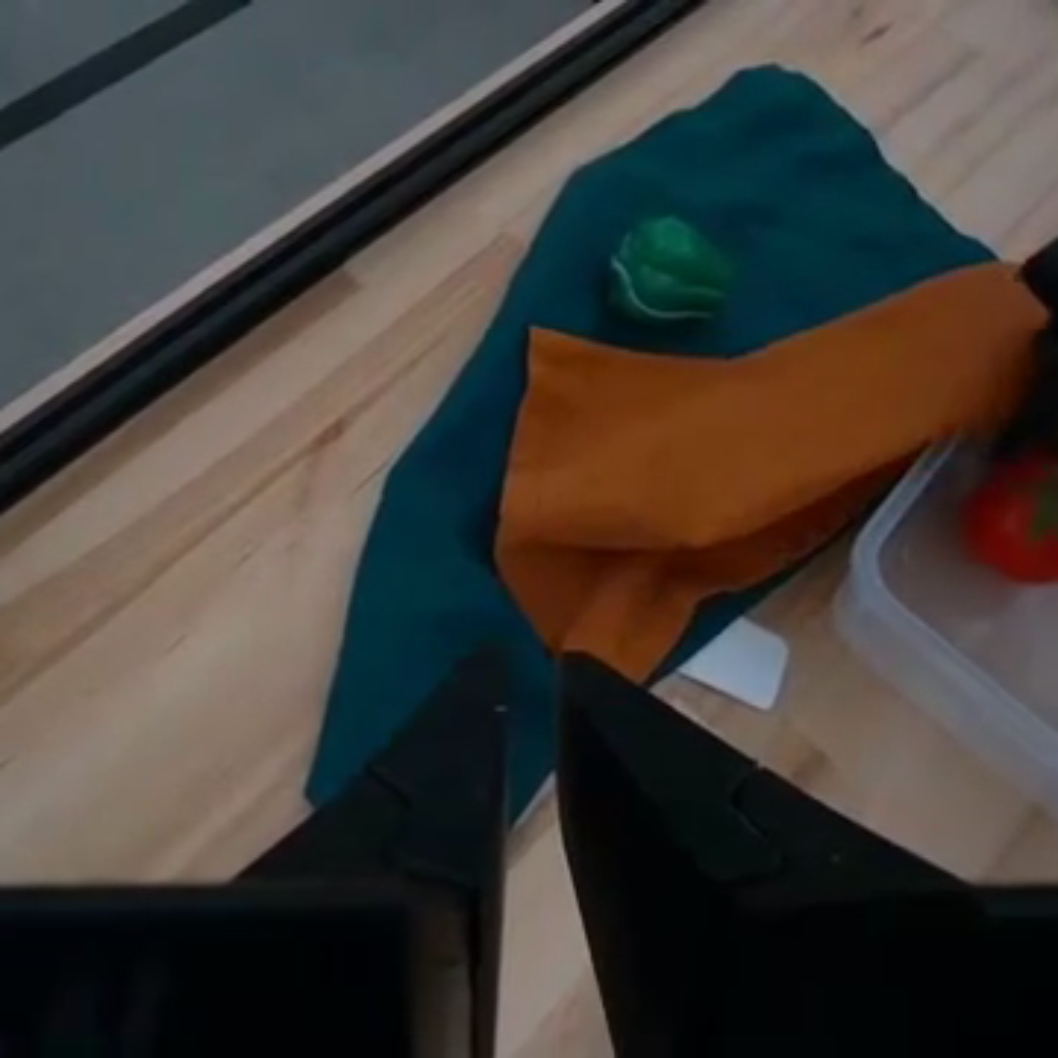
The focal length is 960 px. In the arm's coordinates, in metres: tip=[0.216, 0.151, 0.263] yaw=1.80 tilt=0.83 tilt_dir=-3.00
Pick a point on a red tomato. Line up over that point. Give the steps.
Red tomato: at (1035, 509)
Spot straight below the gripper: (405, 925)
Gap right in the image ≈ 0.255 m
Gap up in the image ≈ 0.156 m
Image right, in the arm's axes = (cos(yaw), sin(yaw)) = (cos(1.80), sin(1.80)) = (-0.227, 0.974)
Image up, in the arm's axes = (-sin(yaw), cos(yaw)) = (-0.974, -0.227)
Move = gap right × image right + gap up × image up = 0.255 × (-0.227, 0.974) + 0.156 × (-0.974, -0.227) = (-0.210, 0.213) m
Target = tip + move = (0.216, 0.151) + (-0.210, 0.213) = (0.006, 0.364) m
Length of the move = √((-0.210)² + 0.213²) = 0.299 m
Already lined up (within 0.02 m)? 0.299 ≥ 0.02, so no
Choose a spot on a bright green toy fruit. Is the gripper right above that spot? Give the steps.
Bright green toy fruit: at (668, 265)
Spot straight below the gripper: (405, 925)
Gap right in the image ≈ 0.112 m
Gap up in the image ≈ 0.276 m
Image right, in the arm's axes = (cos(yaw), sin(yaw)) = (cos(1.80), sin(1.80)) = (-0.227, 0.974)
Image up, in the arm's axes = (-sin(yaw), cos(yaw)) = (-0.974, -0.227)
Move = gap right × image right + gap up × image up = 0.112 × (-0.227, 0.974) + 0.276 × (-0.974, -0.227) = (-0.294, 0.046) m
Target = tip + move = (0.216, 0.151) + (-0.294, 0.046) = (-0.078, 0.197) m
Length of the move = √((-0.294)² + 0.046²) = 0.298 m
Lined up (within 0.02 m)? 0.298 ≥ 0.02, so no
